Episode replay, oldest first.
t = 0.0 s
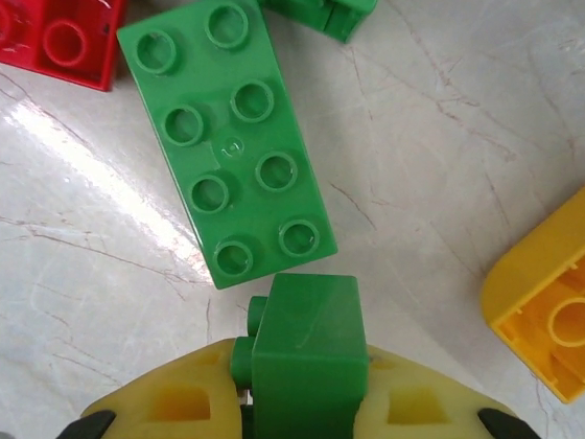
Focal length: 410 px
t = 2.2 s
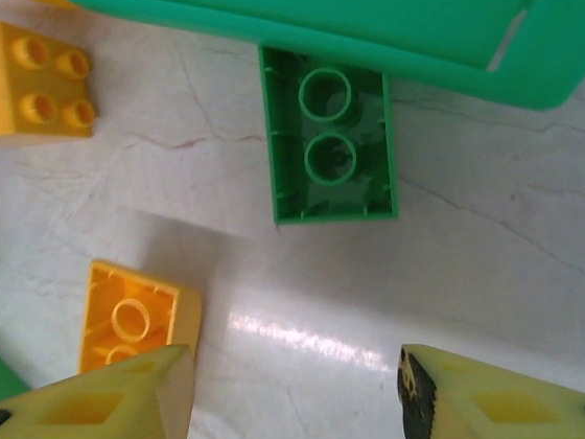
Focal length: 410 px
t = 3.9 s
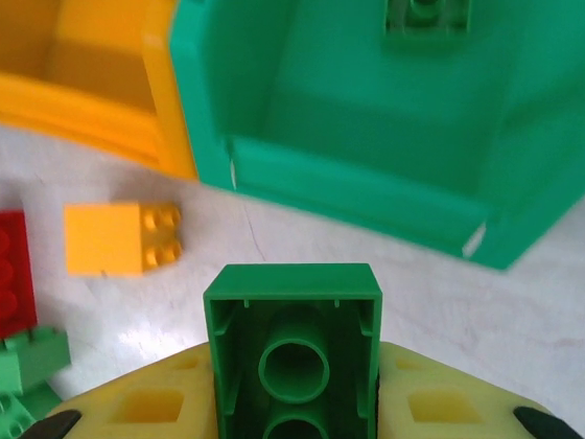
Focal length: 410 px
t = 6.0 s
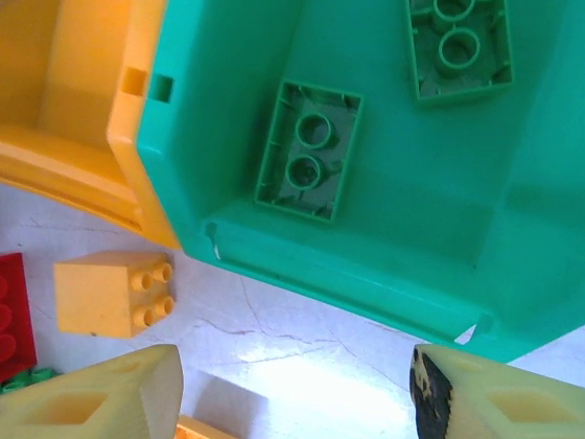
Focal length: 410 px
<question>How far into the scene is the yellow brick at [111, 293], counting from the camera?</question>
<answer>0.174 m</answer>
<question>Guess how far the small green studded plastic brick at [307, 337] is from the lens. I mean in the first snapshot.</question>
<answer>0.072 m</answer>
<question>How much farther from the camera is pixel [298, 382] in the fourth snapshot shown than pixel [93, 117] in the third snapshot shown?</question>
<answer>0.028 m</answer>
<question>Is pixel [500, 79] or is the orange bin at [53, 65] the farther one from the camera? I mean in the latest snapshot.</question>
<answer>The orange bin at [53, 65]</answer>
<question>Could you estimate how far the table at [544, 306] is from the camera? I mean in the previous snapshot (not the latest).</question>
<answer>0.172 m</answer>
